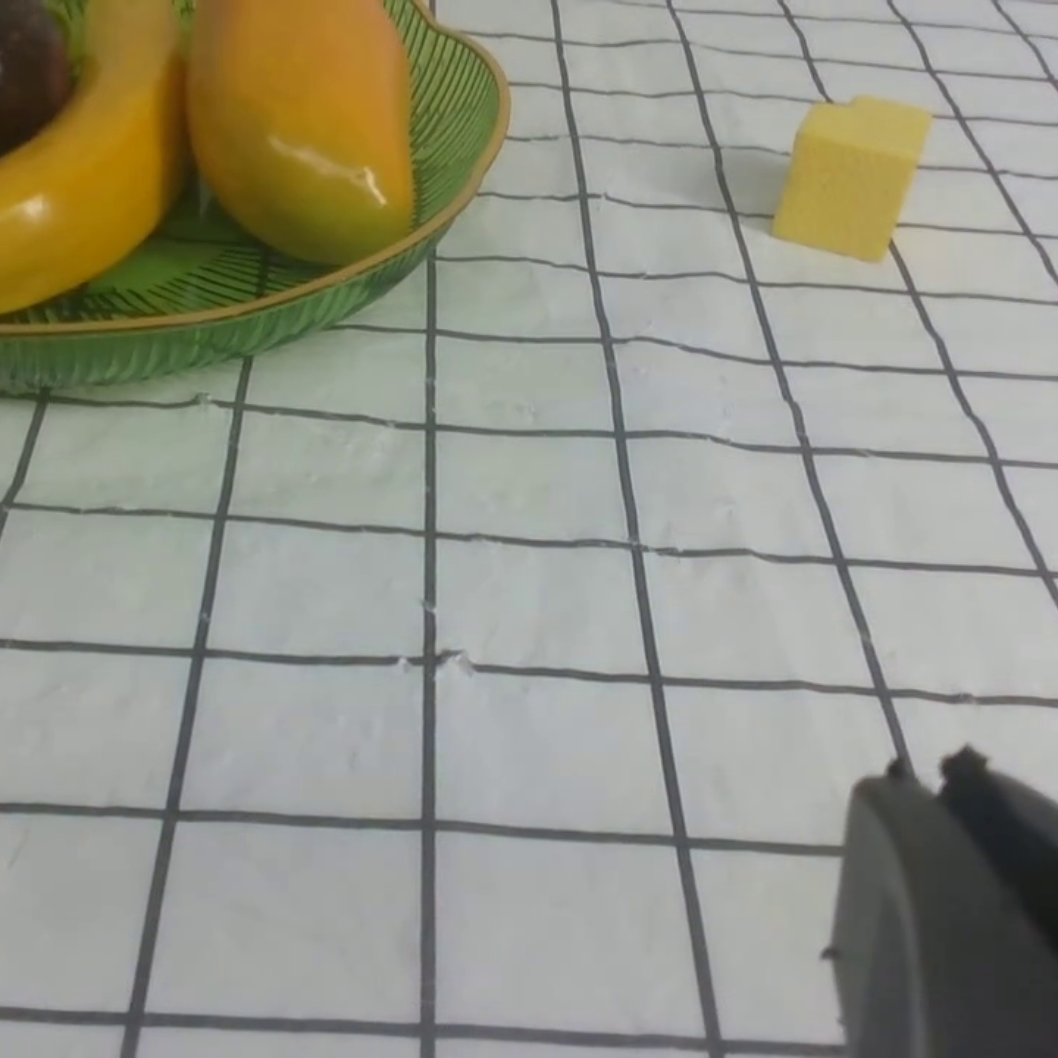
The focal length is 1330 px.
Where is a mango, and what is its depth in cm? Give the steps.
Pixel: (296, 60)
Opposite edges: (192, 136), (409, 127)
Span in pixels = sqrt((409 - 192)**2 + (136 - 127)**2) = 217 px
Real span ~ 6.0 cm
Depth = focal length * real span / span in pixels = 1330 * 6.0 / 217 = 36.8 cm
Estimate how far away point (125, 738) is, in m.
0.269
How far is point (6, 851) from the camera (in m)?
0.249
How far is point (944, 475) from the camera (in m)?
0.343
